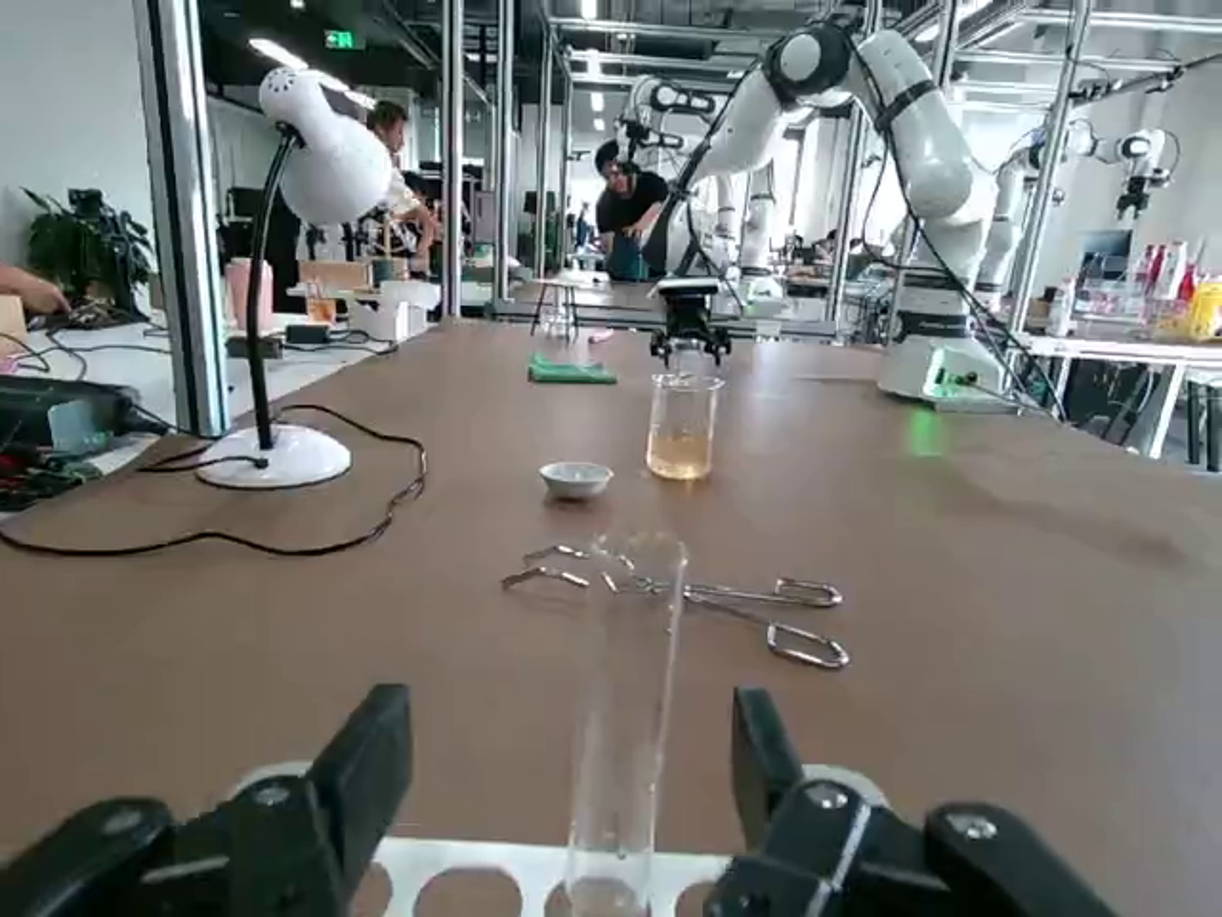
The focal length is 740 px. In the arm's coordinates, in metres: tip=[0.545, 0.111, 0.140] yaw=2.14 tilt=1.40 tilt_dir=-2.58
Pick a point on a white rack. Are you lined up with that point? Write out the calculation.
White rack: pixel (478, 881)
Going straight down, the gripper lands at: (574, 709)
Error right in the image ≈ -0.020 m
Error up in the image ≈ -0.002 m
Image right, in the arm's axes = (cos(yaw), sin(yaw)) = (cos(2.14), sin(2.14)) = (-0.539, 0.842)
Image up, in the arm's axes = (-sin(yaw), cos(yaw)) = (-0.842, -0.539)
Move = error right × image right + error up × image up = -0.020 × (-0.539, 0.842) + (-0.002) × (-0.842, -0.539) = (0.012, -0.016) m
Target = tip + move = (0.545, 0.111) + (0.012, -0.016) = (0.557, 0.095) m
Length of the move = √(0.012² + (-0.016)²) = 0.02000 m
Lined up (within 0.02 m)? 0.02000 ≥ 0.02, so no
